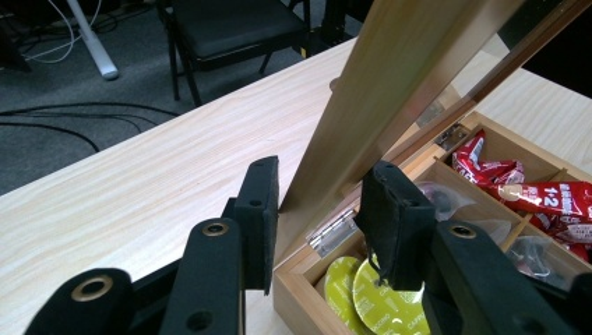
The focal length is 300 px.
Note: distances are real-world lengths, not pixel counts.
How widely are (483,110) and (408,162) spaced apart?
9.26 inches

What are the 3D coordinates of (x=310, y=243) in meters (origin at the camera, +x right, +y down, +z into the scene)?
(0.009, 0.045, 0.181)

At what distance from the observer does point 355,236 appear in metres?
0.195

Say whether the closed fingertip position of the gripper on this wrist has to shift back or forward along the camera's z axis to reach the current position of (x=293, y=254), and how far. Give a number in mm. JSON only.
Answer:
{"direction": "forward", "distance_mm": 62}

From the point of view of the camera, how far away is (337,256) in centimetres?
19.5

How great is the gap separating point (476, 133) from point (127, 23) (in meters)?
2.030

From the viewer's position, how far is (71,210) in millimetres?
271

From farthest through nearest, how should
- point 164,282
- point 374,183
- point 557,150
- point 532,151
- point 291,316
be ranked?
point 557,150 > point 532,151 > point 291,316 > point 374,183 > point 164,282

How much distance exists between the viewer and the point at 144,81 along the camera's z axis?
4.607 ft

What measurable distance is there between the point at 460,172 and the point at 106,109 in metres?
1.426

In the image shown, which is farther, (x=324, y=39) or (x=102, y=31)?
(x=102, y=31)

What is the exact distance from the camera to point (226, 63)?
89.5 cm

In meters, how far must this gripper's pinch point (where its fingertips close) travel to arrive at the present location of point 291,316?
0.118

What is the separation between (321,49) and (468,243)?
158.7cm

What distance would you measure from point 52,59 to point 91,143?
27.21 inches

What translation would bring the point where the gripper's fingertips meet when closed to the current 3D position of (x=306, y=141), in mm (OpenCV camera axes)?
(2, -36, 225)

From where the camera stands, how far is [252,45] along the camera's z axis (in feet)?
2.959

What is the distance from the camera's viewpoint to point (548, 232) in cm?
20.0

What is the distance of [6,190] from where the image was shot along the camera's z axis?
100.5cm

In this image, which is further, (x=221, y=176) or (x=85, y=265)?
(x=221, y=176)

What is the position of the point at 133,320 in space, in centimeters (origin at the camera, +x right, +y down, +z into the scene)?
(-3.3, 3.1, 6.0)

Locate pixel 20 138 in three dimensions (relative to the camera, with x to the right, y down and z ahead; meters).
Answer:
(-1.055, -0.110, 1.150)

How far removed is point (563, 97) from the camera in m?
0.411

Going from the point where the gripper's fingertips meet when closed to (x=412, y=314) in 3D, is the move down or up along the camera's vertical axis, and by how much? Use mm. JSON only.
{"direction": "down", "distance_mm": 72}

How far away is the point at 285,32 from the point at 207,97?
56.0 centimetres

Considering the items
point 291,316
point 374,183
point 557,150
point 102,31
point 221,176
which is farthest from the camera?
point 102,31

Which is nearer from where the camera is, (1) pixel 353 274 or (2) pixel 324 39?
(1) pixel 353 274
